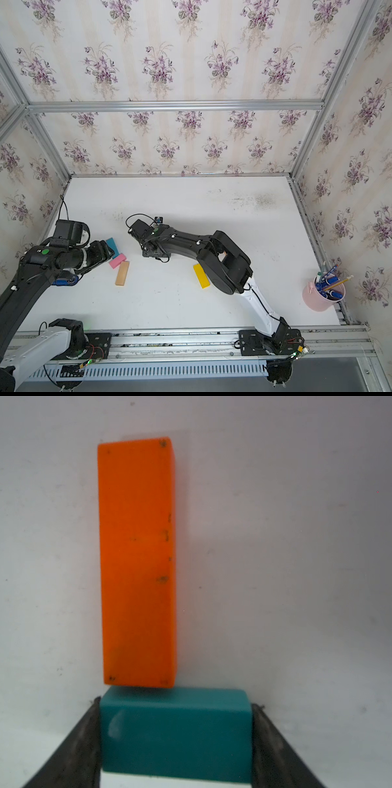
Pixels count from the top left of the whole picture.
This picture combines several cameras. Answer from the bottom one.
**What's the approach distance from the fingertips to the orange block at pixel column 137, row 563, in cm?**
Something like 1.5 centimeters.

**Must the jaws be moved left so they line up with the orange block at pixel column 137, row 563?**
yep

